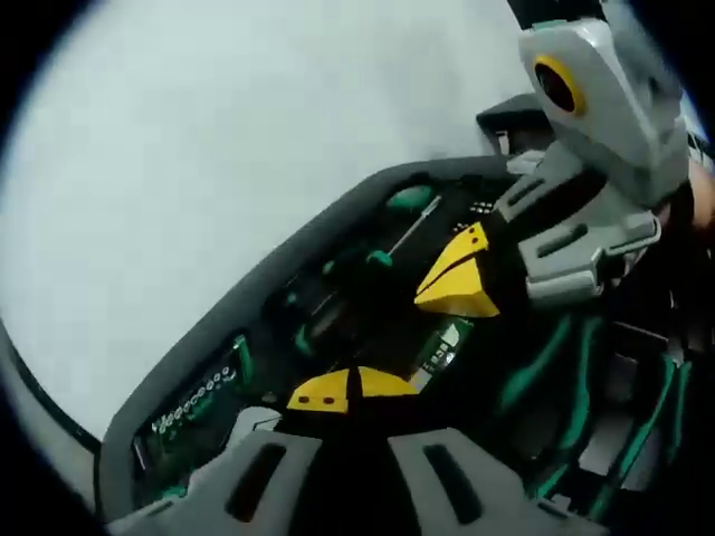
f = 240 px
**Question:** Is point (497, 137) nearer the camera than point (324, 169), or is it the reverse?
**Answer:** point (324, 169)

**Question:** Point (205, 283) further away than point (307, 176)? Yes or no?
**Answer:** no

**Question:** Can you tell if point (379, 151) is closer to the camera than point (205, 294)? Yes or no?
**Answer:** no

